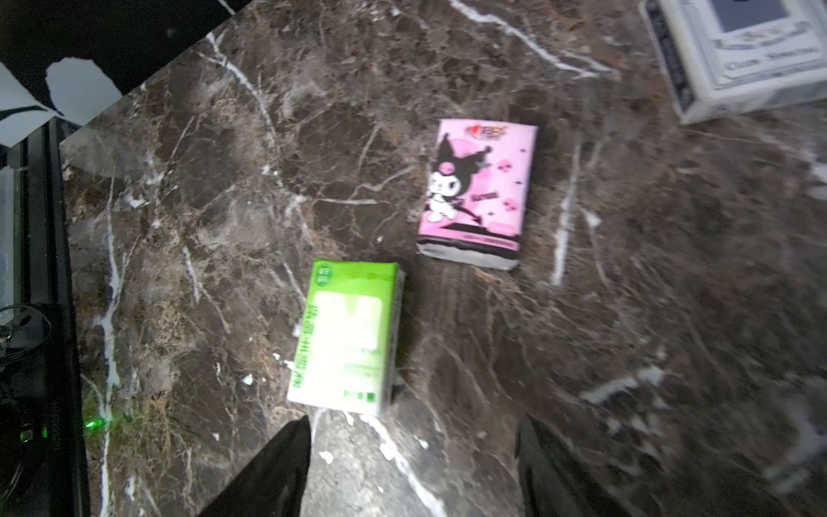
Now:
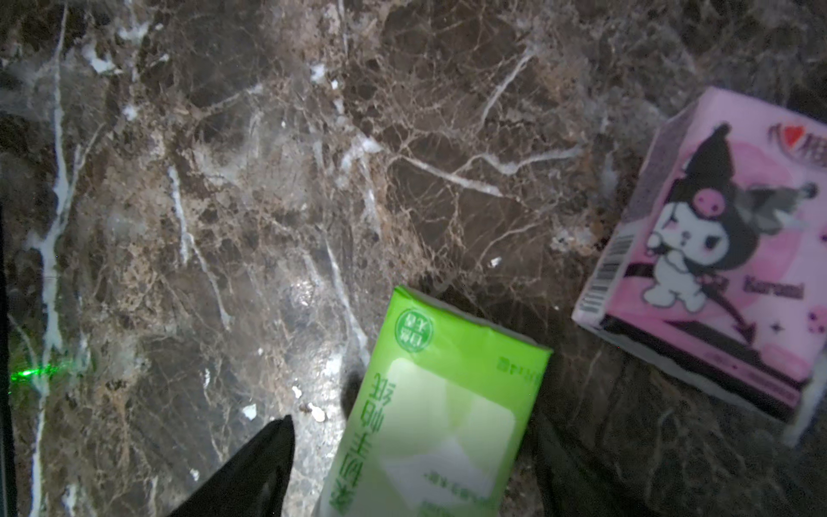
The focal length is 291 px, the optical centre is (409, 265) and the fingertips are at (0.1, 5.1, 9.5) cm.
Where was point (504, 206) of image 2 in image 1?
[378, 207]
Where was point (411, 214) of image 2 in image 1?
[329, 228]
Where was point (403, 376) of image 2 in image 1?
[321, 300]
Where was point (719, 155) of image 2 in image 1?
[446, 146]
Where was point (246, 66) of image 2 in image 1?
[223, 178]
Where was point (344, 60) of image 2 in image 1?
[279, 159]
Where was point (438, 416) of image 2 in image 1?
[343, 313]
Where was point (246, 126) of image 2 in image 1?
[227, 210]
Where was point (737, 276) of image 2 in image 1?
[467, 196]
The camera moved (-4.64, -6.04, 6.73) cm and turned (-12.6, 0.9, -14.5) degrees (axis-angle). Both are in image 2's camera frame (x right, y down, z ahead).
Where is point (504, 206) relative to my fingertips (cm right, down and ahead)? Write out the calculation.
In image 1: (378, 207)
Lens distortion: small
With the camera's turn undone = (378, 207) rotated by (12.6, -0.9, 14.5) degrees = (396, 130)
Parallax in x = 396 - 504 = -108 px
Pixels from centre = 396 - 409 = -13 px
Depth = (focal length × move right - pixels from centre × move ahead) / parallax = (291 × (-4.64) - (-13) × 6.73) / (-108) = (-1350.24 - (-87.49)) / (-108) = -1262.75 / (-108) = 11.7 cm
Right of the camera ≈ 3.8 cm
Down from the camera ≈ -2.2 cm
From the fingertips = (right, down, depth) - fingertips = (3.8, -2.2, 11.7) - (0.1, 5.1, 9.5) = (3.7, -7.3, 2.2) cm
Would closing now pinch that exact spot? no
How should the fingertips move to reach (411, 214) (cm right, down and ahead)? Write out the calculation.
In image 1: (329, 228)
Lens distortion: small
With the camera's turn undone = (329, 228) rotated by (12.6, -0.9, 14.5) degrees = (340, 139)
Parallax in y = 139 - 214 = -75 px
Pixels from centre = 139 - 265 = -126 px
Depth = (focal length × move down - pixels from centre × move ahead) / parallax = (291 × (-6.04) - (-126) × 6.73) / (-75) = (-1757.64 - (-847.98)) / (-75) = -909.66 / (-75) = 12.1 cm
Right of the camera = (x - centre x) × depth / focal length = (411 - 409) × 12.1 / 291 = 0.1 cm
Down from the camera = (y - centre y) × depth / focal length = (214 - 265) × 12.1 / 291 = -2.1 cm
From the fingertips = (right, down, depth) - fingertips = (0.1, -2.1, 12.1) - (0.1, 5.1, 9.5) = (0.0, -7.2, 2.6) cm
Would closing now pinch that exact spot? no
